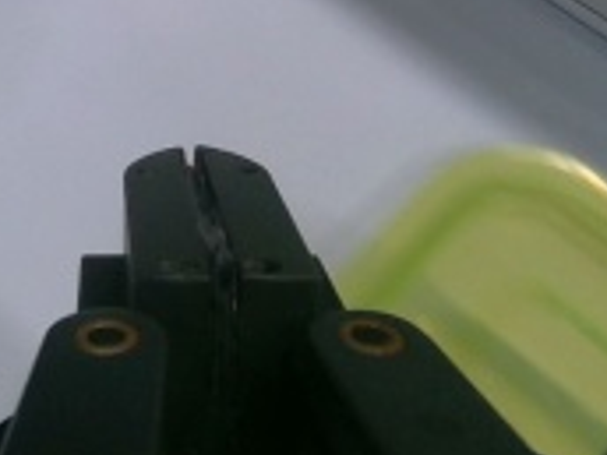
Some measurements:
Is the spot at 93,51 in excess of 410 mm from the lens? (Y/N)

N

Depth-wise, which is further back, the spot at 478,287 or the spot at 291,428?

the spot at 478,287

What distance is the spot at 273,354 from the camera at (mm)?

about 80 mm

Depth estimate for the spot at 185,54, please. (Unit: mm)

about 209 mm

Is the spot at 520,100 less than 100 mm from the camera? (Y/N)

N

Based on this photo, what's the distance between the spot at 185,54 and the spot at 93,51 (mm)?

about 26 mm

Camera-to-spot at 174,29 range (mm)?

about 212 mm

